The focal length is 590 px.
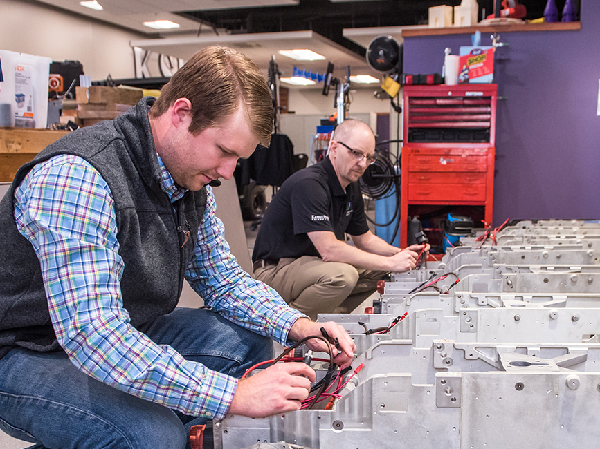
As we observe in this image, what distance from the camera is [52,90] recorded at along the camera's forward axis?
547 cm

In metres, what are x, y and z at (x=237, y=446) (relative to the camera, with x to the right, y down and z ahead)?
(-0.11, 0.40, 1.07)

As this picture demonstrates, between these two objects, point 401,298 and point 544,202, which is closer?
point 401,298

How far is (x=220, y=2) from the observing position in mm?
7939

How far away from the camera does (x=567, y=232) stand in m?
2.91

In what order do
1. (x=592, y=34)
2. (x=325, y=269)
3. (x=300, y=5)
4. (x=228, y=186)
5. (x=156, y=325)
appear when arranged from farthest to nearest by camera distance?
(x=300, y=5), (x=592, y=34), (x=228, y=186), (x=325, y=269), (x=156, y=325)

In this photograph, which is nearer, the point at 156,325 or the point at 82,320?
the point at 82,320

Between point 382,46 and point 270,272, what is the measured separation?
3.10 meters

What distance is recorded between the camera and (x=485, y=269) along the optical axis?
80.2 inches

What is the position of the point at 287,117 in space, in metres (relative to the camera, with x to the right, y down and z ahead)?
(-0.20, -1.90, 10.47)

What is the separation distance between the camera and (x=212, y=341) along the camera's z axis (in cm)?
141

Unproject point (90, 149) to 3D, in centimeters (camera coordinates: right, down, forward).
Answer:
(-36, -13, 107)

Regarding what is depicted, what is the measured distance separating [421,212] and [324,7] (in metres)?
5.59

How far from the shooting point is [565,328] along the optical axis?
4.63 ft

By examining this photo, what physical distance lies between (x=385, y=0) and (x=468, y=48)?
5032 millimetres

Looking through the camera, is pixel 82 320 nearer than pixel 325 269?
Yes

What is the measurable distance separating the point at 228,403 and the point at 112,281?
0.29 meters

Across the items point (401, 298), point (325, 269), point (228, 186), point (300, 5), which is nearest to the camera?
point (401, 298)

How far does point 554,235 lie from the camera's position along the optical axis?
281cm

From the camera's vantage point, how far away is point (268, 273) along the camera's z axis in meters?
2.54

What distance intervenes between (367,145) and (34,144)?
1548mm

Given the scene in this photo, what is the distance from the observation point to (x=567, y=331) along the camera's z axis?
141 centimetres

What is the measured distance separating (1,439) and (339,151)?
1596 millimetres
